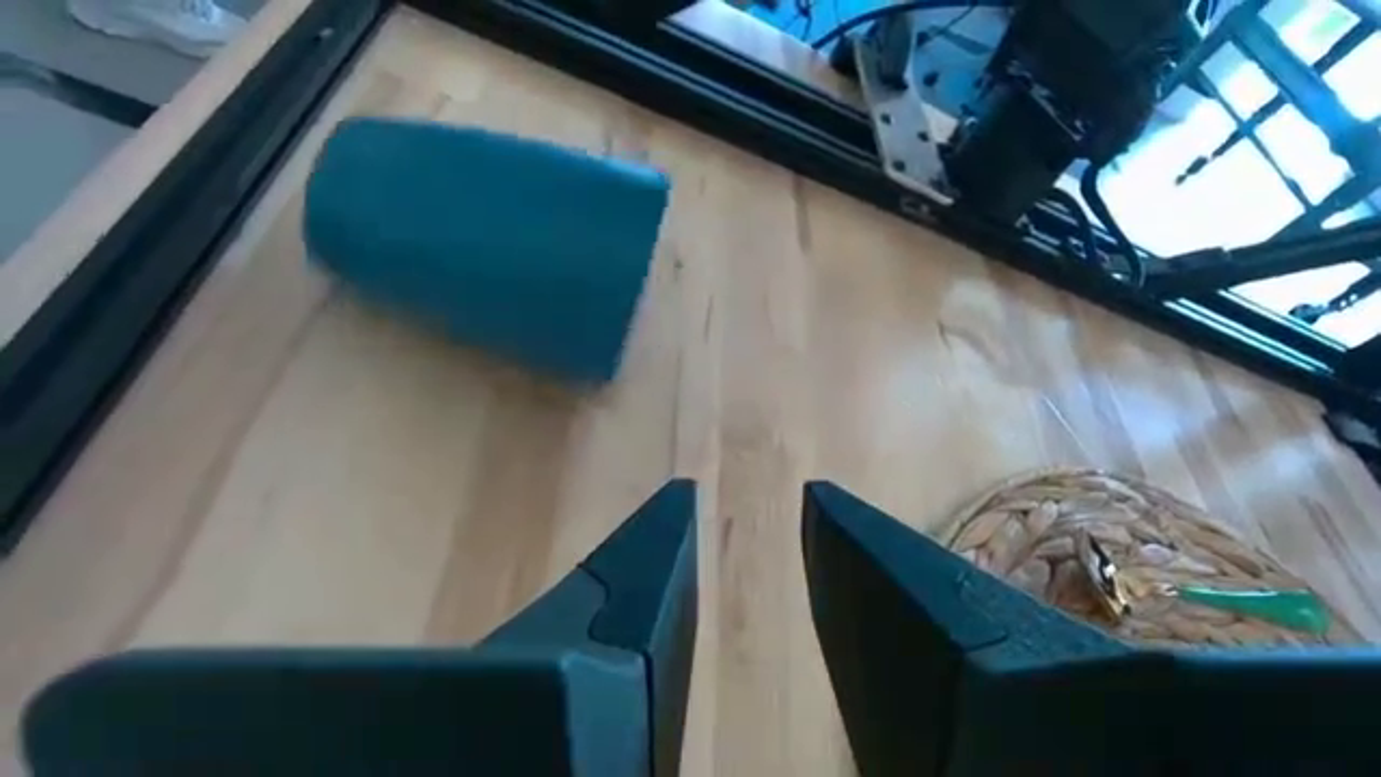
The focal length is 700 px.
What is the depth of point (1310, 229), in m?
0.439
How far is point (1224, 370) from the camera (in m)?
0.523
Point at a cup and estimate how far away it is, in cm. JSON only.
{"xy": [486, 238], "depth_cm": 20.5}
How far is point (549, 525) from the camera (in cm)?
22.2
